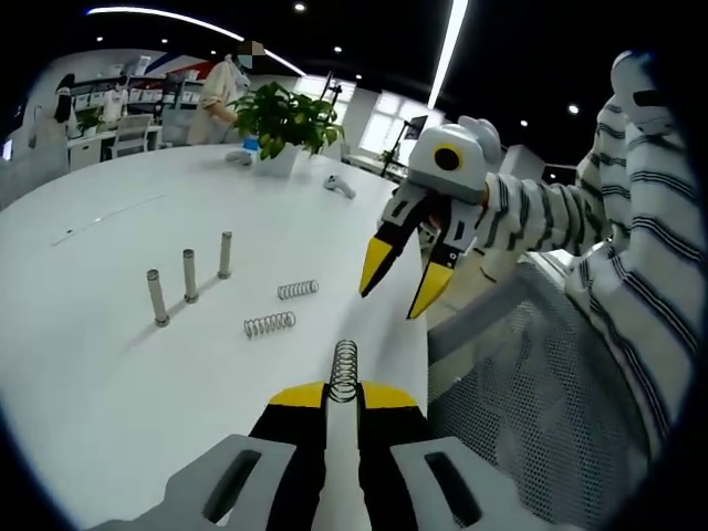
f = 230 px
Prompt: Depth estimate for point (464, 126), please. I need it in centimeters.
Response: 17.6 cm

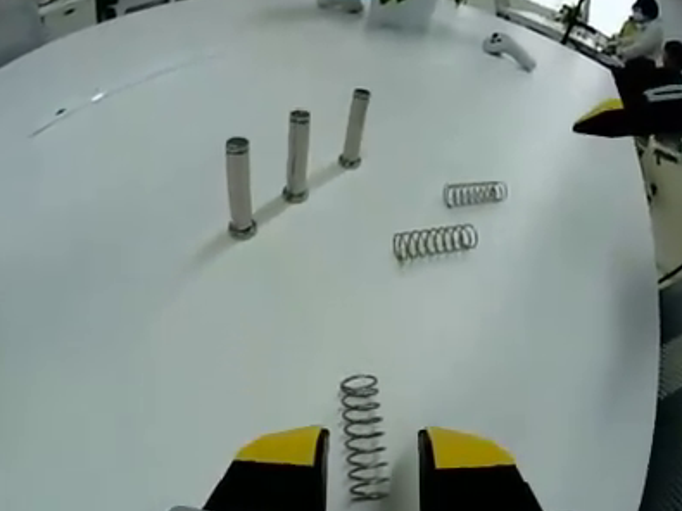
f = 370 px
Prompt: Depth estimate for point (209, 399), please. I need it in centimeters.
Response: 14.0 cm

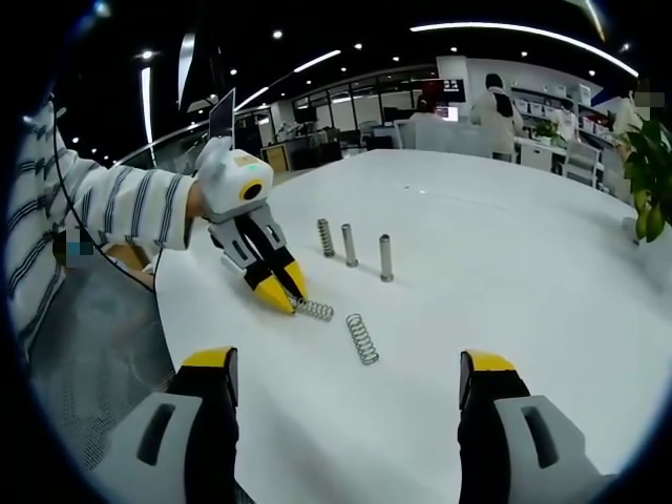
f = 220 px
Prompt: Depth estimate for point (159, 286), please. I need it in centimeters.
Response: 34.2 cm

